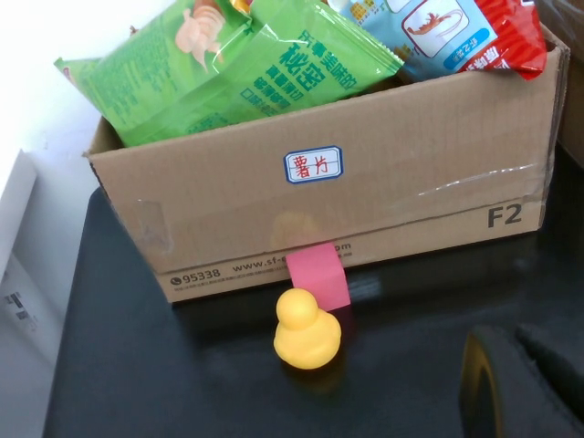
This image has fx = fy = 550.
<question>If this shot were printed on clear film and looked at from the back, would the snack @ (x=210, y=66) appear on the right or left of the pink block @ (x=315, y=266)?</question>
<answer>Right.</answer>
<question>Once the picture is given a quarter turn to the left, is the snack positioned lower or higher than the pink block @ (x=315, y=266)?</question>
<answer>Lower.</answer>
